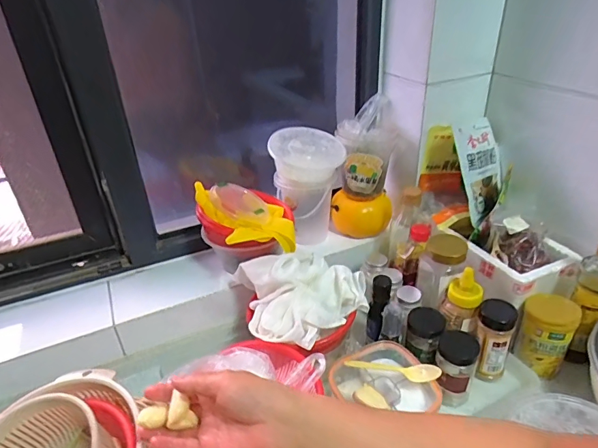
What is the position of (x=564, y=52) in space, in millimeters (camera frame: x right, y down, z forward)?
(533, -346, 850)

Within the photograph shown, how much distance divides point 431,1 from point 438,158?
0.278m

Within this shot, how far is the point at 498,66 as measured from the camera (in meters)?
0.809

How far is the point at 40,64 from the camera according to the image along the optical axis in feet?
2.115

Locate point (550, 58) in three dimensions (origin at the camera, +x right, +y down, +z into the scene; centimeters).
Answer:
(51.8, -34.1, 87.1)

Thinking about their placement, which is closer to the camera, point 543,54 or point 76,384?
point 76,384

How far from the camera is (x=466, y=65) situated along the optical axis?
2.483 ft

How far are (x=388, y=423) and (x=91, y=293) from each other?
624 mm

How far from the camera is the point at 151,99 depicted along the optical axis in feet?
5.100

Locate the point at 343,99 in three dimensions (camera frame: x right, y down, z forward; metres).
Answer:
(0.117, -0.327, 1.110)

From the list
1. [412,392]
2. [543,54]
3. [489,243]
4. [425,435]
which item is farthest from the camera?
[543,54]

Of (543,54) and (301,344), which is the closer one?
(301,344)

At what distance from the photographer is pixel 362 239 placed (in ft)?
2.897

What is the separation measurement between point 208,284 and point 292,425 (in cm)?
48.9

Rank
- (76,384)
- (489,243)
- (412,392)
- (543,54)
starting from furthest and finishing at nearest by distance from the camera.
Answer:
1. (543,54)
2. (489,243)
3. (412,392)
4. (76,384)

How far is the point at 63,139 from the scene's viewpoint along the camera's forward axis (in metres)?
0.712

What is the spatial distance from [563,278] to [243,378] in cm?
60.6

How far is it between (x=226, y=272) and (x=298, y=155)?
258mm

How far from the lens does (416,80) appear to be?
78.0 cm

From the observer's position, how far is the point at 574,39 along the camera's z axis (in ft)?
2.689

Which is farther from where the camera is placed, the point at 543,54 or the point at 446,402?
the point at 543,54

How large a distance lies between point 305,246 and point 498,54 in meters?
0.513

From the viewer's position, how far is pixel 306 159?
78.5 cm
